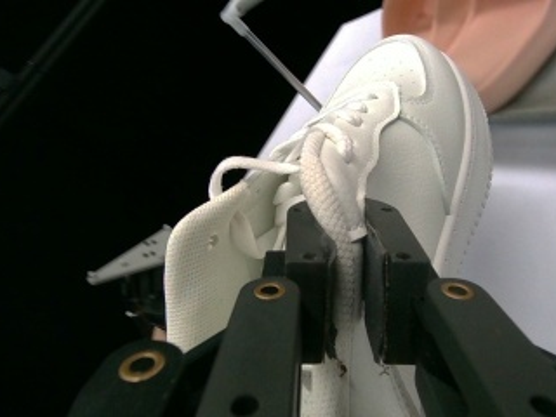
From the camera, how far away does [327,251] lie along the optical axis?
0.277 ft

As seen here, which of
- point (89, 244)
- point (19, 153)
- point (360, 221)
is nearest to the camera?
point (360, 221)

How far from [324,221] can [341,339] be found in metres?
0.028

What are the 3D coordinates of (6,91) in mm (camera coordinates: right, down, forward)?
(-661, -287, 970)

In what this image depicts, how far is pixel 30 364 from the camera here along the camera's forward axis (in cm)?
109.2

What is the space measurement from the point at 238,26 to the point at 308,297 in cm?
38.3

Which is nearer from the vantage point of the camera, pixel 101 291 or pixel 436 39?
pixel 436 39

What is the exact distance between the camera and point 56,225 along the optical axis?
1.078 metres

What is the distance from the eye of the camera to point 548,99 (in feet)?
0.879

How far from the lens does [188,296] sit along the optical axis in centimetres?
11.4

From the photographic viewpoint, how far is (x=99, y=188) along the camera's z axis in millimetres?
1112

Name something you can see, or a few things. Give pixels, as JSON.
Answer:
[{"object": "laces", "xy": [327, 200]}]

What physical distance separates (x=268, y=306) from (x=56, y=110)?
1.154 metres

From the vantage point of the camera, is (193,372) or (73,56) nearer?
(193,372)

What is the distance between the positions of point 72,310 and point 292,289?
123.7cm

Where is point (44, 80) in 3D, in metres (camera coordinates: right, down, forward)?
(-0.592, -0.326, 1.003)

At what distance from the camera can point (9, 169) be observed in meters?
1.007

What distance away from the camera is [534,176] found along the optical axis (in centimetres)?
24.9
